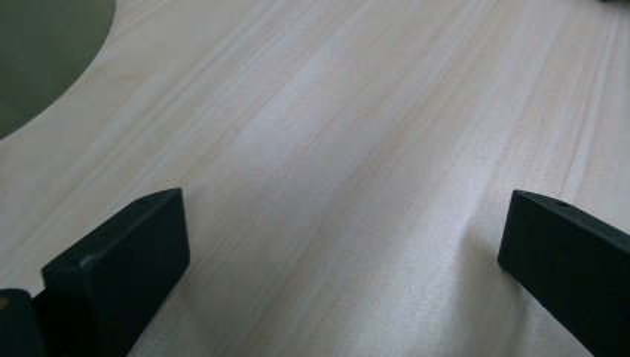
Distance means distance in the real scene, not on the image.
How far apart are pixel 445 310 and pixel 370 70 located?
9.1cm

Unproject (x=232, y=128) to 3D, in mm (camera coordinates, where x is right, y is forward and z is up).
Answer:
(-29, 117, 18)

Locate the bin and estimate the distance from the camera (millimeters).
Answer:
(37,52), 111 millimeters

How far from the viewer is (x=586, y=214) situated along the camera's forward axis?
0.215 feet

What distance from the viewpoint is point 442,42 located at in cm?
13.7

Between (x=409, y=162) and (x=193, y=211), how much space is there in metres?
0.073

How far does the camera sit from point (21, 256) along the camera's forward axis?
9.6 cm

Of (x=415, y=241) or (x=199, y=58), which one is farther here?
(x=199, y=58)

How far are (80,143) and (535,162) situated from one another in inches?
6.32

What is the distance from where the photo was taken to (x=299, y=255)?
0.316 ft

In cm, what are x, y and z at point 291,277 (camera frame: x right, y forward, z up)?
(-0.6, 9.3, -2.9)

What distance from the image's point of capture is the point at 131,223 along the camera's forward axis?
65 mm

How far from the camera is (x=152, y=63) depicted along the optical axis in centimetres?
13.2

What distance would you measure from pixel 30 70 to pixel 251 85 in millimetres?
75

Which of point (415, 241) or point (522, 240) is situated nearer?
point (522, 240)

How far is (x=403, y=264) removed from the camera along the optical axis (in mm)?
95

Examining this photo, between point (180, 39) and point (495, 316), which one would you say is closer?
point (495, 316)

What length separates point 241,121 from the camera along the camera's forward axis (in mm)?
119
